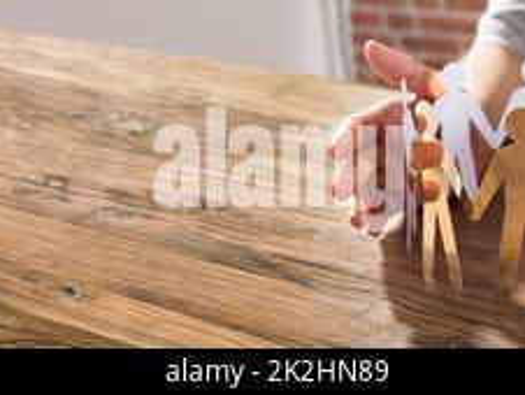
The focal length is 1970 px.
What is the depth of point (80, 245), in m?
1.345
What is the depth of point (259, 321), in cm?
123.8
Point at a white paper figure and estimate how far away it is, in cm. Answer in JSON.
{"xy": [410, 156], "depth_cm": 128.7}
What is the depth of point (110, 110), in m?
1.595
